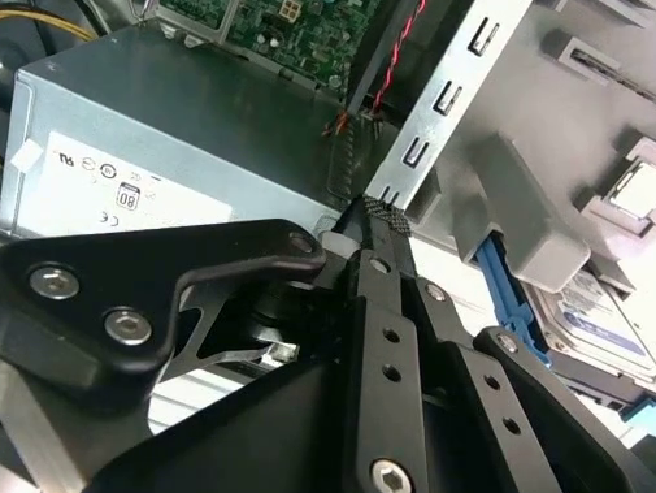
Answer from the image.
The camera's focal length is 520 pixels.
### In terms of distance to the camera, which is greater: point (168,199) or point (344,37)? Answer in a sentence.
Between point (344,37) and point (168,199), the one that lies farther from the camera is point (344,37).

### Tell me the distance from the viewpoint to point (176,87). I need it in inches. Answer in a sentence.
From where the picture was taken, point (176,87) is about 10 inches away.

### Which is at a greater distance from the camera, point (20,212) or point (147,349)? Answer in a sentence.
When point (20,212) and point (147,349) are compared by camera distance, the farther is point (20,212).

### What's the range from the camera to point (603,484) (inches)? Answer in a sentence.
Point (603,484) is at a depth of 3 inches.

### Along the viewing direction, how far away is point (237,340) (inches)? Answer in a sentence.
From the lens, point (237,340) is about 4 inches away.

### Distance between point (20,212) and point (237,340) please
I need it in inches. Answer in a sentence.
Point (237,340) lies at a distance from point (20,212) of about 7 inches.

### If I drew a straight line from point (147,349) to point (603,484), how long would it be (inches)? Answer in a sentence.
The distance of point (147,349) from point (603,484) is about 3 inches.

